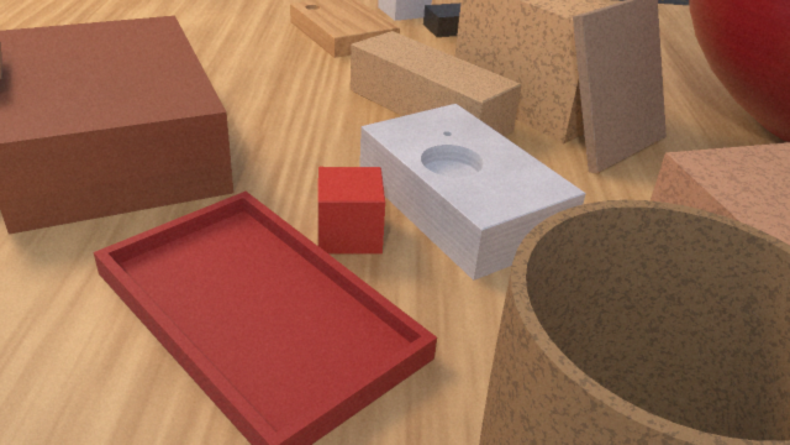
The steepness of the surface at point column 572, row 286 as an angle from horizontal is 89°.
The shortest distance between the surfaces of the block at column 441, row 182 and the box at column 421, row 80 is 0.006 metres.
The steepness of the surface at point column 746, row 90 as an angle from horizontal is 50°.
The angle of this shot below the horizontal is 36°.
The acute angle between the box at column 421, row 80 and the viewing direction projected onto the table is 49°.
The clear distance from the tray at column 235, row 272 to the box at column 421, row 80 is 0.138 metres.
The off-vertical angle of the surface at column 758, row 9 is 7°.
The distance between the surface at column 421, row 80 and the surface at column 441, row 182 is 0.114 metres.
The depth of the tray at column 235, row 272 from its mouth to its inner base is 0.008 metres.
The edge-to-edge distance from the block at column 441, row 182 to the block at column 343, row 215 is 0.013 metres.
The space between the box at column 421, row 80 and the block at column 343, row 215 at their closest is 0.091 metres.
